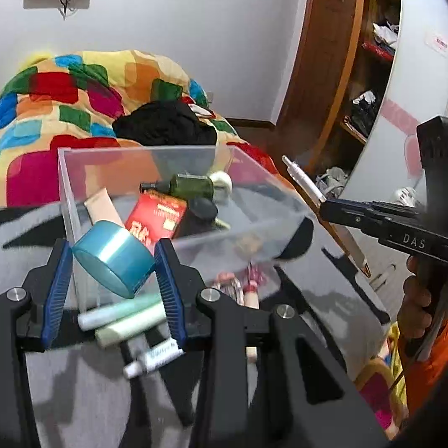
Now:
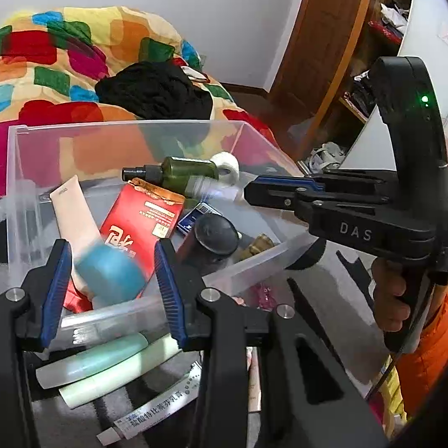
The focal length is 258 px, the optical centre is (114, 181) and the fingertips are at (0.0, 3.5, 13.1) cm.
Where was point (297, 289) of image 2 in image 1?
[284, 274]
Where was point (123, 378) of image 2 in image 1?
[144, 324]
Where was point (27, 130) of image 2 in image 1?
[71, 153]
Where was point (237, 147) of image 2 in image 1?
[231, 168]
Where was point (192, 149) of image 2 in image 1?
[193, 170]
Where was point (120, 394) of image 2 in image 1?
[141, 339]
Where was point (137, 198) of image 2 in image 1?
[151, 203]
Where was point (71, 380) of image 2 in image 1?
[105, 322]
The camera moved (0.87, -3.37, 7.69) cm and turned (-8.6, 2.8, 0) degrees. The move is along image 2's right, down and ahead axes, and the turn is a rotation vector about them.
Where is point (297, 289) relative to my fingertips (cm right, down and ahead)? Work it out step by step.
In image 1: (284, 274)
Lens distortion: too large to triangulate
Estimated depth ~ 18.6 cm
Right of the camera ~ 17.7 cm
Down from the camera ~ 10.5 cm
From the fingertips = (right, down, depth) - fingertips = (17.7, 10.5, 18.6) - (0.0, 3.5, 13.1) = (17.7, 7.0, 5.5) cm
Between the fingers? no
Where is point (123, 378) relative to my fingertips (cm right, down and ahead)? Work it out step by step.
In image 1: (144, 324)
Lens distortion: too large to triangulate
Estimated depth ~ 12.0 cm
Right of the camera ~ 0.5 cm
Down from the camera ~ 11.7 cm
From the fingertips = (right, down, depth) - fingertips = (0.5, 11.7, 12.0) - (0.0, 3.5, 13.1) = (0.5, 8.2, -1.1) cm
Between the fingers? no
